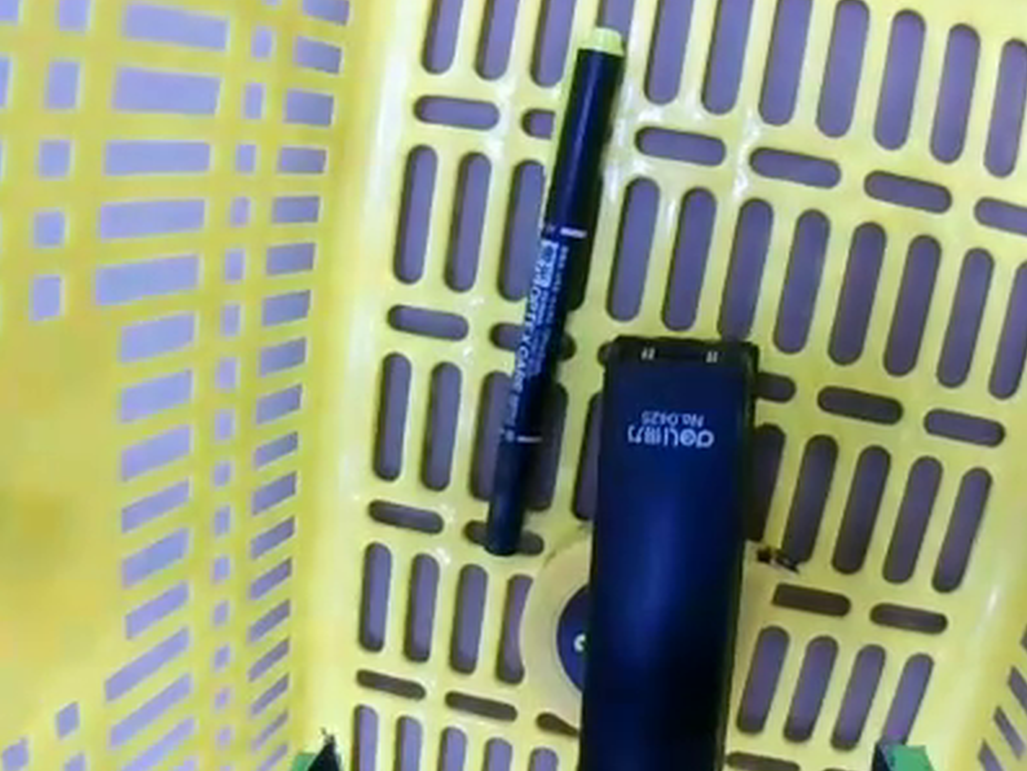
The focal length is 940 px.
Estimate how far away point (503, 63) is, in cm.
21.4
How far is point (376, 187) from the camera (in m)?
0.224
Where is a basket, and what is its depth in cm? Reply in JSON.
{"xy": [1025, 130], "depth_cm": 19.9}
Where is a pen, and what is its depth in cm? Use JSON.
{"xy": [588, 107], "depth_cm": 20.2}
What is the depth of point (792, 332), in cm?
22.3
